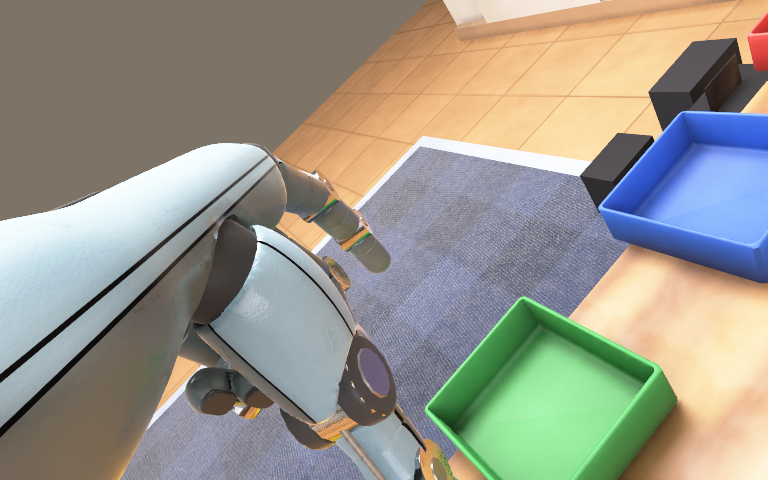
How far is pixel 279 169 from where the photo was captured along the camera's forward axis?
157 millimetres

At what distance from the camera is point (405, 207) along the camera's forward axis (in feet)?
7.155

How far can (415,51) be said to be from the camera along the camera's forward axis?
12.108 feet

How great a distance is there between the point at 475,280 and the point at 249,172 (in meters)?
1.512

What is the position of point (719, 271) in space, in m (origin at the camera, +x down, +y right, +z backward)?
(0.019, 0.200, -0.285)

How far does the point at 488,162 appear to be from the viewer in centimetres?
201.8

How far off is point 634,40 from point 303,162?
225.7 cm

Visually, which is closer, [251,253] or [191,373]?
[251,253]

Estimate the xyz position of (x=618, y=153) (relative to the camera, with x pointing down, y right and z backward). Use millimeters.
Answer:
(-244, 661, -1348)

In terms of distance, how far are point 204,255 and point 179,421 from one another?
7.697 feet

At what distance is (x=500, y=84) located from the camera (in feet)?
8.099

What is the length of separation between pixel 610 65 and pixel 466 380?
206.4cm

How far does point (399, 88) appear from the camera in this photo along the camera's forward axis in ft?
10.986

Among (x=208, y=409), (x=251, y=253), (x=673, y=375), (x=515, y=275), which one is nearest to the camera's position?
(x=251, y=253)

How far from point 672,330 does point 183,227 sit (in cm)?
28.3

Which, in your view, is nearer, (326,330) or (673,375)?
(326,330)

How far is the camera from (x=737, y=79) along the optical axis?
1.130 metres

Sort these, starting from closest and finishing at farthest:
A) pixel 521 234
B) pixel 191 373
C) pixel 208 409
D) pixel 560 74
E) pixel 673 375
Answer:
pixel 208 409, pixel 673 375, pixel 521 234, pixel 560 74, pixel 191 373

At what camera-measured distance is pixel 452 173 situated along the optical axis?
2.133 meters

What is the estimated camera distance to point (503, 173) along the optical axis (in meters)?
1.901

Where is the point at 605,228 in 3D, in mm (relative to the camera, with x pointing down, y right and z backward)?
(-34, 654, -1411)

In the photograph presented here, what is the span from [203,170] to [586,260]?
4.628 ft

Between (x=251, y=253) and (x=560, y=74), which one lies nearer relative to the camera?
(x=251, y=253)
